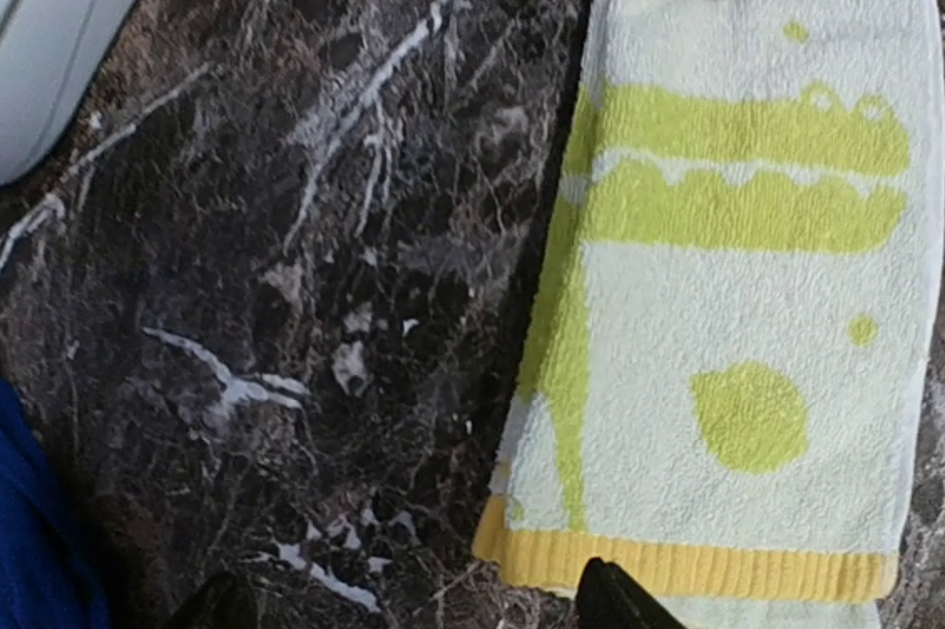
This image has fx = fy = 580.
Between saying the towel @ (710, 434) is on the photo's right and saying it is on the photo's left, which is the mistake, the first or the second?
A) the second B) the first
A
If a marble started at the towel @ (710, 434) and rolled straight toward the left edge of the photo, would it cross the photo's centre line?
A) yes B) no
A
